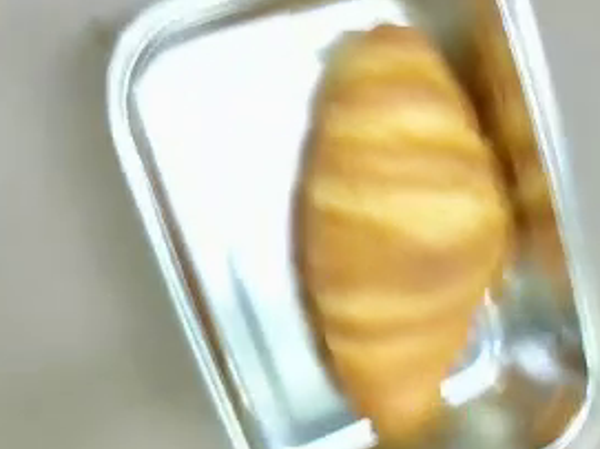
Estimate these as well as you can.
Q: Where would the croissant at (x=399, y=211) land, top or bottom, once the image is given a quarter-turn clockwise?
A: bottom
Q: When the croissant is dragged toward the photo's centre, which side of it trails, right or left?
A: right
